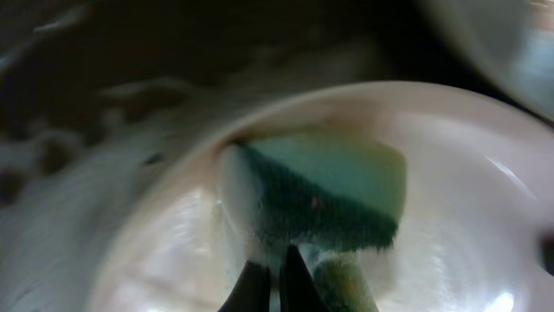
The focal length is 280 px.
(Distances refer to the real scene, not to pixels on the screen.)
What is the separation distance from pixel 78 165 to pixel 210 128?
45 mm

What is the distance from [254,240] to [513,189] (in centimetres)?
9.8

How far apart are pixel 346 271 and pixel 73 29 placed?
121 mm

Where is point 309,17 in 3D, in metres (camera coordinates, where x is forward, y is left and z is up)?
(0.090, -0.010, 0.045)

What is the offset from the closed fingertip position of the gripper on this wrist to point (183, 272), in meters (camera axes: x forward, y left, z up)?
(0.005, 0.033, -0.008)

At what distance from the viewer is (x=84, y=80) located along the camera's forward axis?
8.7cm

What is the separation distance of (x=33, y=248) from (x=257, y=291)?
3.39 inches

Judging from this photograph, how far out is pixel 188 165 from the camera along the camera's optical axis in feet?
0.299

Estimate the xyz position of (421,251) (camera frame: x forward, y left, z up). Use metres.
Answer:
(0.109, -0.056, -0.037)

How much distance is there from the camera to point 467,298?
0.377ft

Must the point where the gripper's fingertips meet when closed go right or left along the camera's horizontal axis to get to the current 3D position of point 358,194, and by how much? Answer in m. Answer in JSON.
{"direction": "right", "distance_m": 0.029}

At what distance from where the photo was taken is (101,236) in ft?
0.316

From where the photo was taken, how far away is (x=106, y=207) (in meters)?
0.095

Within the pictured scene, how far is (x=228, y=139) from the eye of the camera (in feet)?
0.297

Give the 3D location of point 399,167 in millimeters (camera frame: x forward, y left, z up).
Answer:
(99, -43, -4)

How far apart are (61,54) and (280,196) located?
0.081m

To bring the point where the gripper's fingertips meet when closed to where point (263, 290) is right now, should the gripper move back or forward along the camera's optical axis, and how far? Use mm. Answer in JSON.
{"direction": "back", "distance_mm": 30}

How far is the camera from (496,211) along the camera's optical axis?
10.6 cm

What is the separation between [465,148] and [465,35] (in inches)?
1.49

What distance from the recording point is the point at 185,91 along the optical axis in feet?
0.297

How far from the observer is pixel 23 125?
0.088 metres

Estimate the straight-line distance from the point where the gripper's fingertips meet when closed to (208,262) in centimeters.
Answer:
2.4
